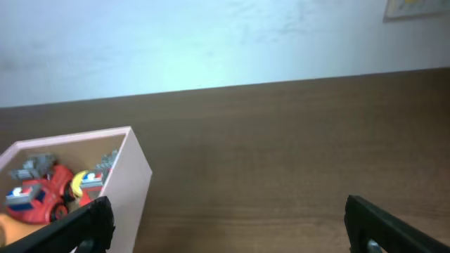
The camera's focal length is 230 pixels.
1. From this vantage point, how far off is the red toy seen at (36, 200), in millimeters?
Approx. 300 mm.
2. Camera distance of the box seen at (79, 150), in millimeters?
Approx. 355 mm.
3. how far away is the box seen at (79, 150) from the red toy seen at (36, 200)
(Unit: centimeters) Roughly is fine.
Approx. 9 cm.
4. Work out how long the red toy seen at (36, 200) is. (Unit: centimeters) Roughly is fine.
Approx. 10 cm.
